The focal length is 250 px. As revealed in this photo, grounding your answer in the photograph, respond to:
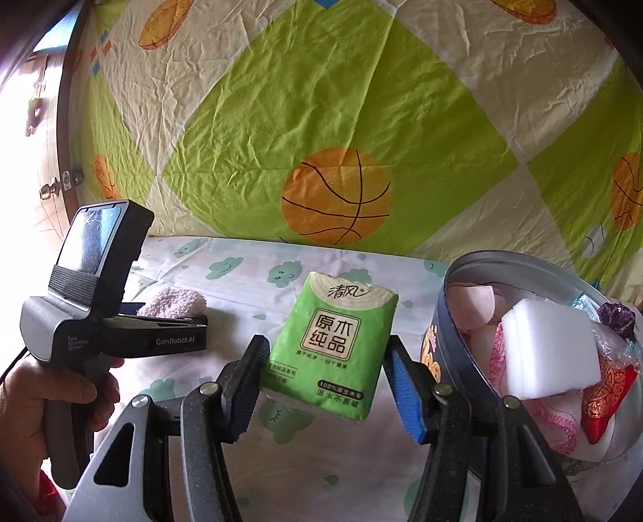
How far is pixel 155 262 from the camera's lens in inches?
14.08

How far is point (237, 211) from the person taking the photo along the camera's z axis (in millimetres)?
354

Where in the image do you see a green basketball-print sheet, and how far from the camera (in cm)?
(322, 121), 25.1 cm

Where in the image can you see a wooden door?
[64,121]

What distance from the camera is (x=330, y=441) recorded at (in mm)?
139

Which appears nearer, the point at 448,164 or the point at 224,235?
the point at 448,164

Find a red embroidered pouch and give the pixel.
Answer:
(607, 394)

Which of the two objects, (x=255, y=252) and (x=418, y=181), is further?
(x=255, y=252)

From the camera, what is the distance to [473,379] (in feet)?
0.36

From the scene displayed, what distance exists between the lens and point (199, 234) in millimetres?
422

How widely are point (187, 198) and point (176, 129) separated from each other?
123mm

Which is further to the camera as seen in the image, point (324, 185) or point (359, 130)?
point (324, 185)

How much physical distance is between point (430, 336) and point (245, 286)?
0.22m

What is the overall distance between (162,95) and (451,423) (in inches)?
19.53

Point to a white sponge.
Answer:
[551,349]

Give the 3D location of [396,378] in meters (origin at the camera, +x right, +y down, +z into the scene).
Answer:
(0.031, 0.044, 0.096)

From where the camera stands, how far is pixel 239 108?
0.26 metres

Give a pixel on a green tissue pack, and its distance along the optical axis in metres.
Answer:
(334, 341), 0.102 metres

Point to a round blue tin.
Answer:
(454, 321)

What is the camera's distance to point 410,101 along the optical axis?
0.21 m

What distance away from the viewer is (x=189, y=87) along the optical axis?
245 mm

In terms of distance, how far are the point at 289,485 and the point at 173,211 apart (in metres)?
0.46

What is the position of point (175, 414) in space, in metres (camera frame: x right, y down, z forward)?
(-0.051, 0.047, 0.063)
